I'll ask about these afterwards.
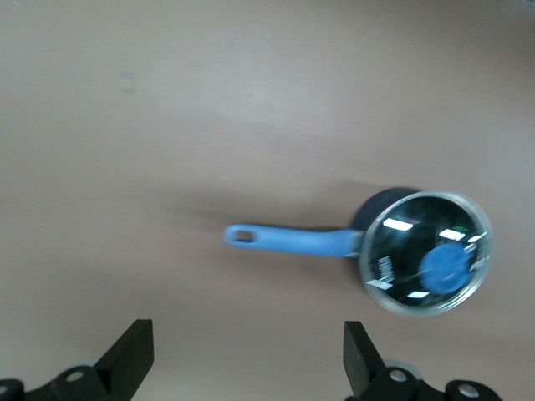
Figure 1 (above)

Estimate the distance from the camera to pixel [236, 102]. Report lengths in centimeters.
46.1
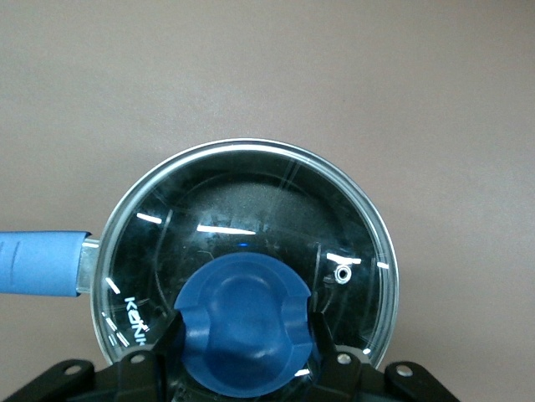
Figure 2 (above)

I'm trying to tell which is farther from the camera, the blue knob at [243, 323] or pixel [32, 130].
pixel [32, 130]
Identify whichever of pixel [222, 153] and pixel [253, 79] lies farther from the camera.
pixel [253, 79]
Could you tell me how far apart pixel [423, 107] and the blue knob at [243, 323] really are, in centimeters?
23.8
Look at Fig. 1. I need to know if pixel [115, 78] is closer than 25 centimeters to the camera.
nope
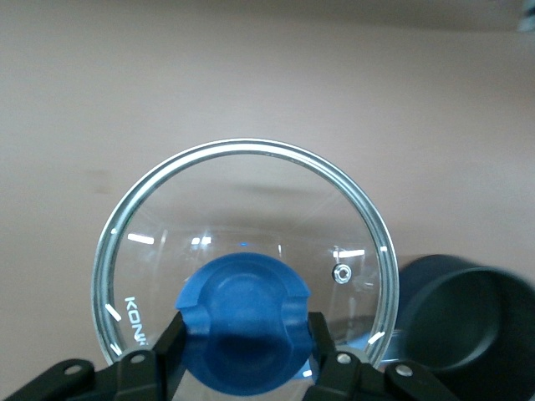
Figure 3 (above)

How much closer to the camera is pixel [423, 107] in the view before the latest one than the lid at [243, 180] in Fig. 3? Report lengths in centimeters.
11.7
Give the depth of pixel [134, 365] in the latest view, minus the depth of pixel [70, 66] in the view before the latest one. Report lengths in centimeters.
-15.0
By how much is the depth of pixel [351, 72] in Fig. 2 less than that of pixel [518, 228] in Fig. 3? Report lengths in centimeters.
13.7
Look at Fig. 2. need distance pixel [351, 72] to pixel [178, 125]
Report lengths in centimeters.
15.1
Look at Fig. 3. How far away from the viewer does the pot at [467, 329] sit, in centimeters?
40.6
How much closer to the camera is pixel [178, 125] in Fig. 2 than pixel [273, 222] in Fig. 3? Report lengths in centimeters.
13.1
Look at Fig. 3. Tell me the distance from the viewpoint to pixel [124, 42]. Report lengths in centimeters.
39.1
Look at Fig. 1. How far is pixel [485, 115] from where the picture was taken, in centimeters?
47.8
